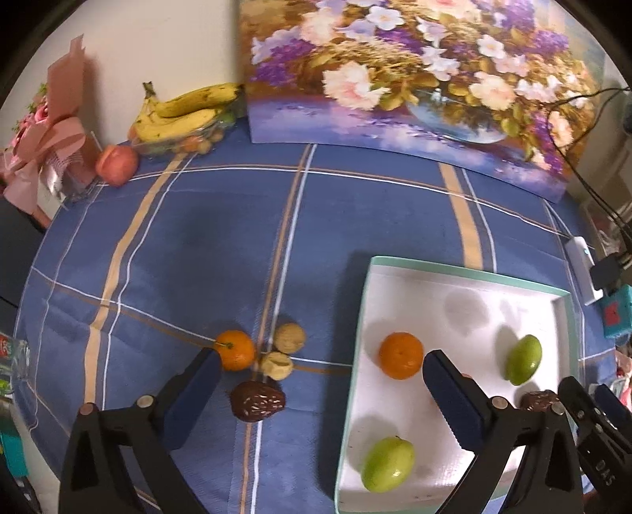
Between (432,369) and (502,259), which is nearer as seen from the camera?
(432,369)

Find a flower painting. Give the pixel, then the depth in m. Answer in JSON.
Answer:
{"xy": [414, 79], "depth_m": 0.217}

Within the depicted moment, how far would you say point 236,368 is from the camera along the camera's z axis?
7.12 inches

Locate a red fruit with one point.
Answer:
(116, 164)

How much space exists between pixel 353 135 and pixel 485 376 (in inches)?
13.51

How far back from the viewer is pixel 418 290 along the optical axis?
22.3 cm

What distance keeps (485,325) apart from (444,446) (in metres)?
0.128

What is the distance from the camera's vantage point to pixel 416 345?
0.568ft

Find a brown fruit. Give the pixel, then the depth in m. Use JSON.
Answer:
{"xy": [257, 400], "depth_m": 0.164}

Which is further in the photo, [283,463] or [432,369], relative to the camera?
[283,463]

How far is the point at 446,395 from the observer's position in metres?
0.081

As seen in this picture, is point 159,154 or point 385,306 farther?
point 159,154

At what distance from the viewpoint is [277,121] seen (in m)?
0.295

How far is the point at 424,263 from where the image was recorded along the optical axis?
0.205 metres

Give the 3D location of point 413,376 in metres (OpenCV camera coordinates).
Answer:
(0.083, 0.088, 0.190)

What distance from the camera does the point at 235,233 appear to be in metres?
0.252

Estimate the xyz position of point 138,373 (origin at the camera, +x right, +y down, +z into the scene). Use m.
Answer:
(-0.189, 0.100, 0.186)

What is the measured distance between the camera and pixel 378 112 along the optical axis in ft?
0.880

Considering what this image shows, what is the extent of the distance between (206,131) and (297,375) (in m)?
0.356

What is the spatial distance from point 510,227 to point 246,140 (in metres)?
0.420
